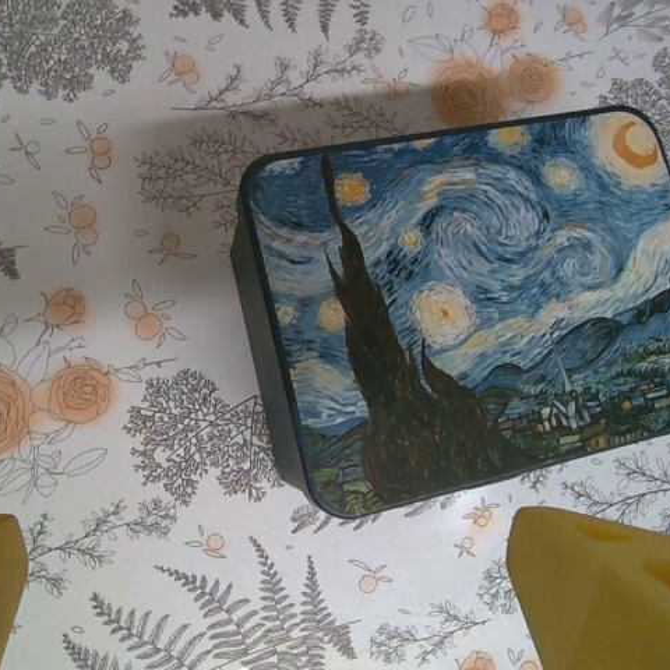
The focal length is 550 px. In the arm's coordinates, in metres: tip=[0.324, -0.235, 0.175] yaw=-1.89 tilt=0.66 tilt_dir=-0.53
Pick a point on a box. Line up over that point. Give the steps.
Box: at (462, 307)
Going straight down, the gripper lands at: (211, 477)
Error right in the image ≈ 0.084 m
Error up in the image ≈ 0.061 m
Image right, in the arm's axes = (cos(yaw), sin(yaw)) = (cos(-1.89), sin(-1.89)) = (-0.314, -0.949)
Image up, in the arm's axes = (-sin(yaw), cos(yaw)) = (0.949, -0.314)
Move = error right · image right + error up · image up = 0.084 · (-0.314, -0.949) + 0.061 · (0.949, -0.314) = (0.032, -0.099) m
New position = tip + move = (0.324, -0.235) + (0.032, -0.099) = (0.356, -0.334) m
Distance to move = √(0.032² + (-0.099)²) = 0.104 m
Lined up before moving (within 0.02 m)? 0.104 ≥ 0.02, so no
